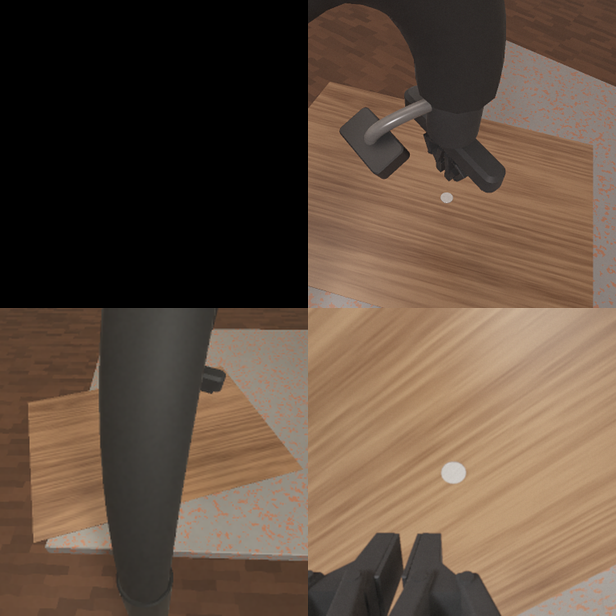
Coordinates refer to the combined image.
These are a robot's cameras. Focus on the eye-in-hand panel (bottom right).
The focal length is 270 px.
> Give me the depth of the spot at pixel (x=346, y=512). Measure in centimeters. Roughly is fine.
about 24 cm
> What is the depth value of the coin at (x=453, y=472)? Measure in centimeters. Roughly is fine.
about 23 cm
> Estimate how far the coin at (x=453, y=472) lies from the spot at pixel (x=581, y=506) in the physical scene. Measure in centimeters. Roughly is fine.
about 13 cm
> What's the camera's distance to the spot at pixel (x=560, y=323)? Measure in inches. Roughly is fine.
about 7 in
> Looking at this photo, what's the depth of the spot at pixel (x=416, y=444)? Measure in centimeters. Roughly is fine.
about 22 cm
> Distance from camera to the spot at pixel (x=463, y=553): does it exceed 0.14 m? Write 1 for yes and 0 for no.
1
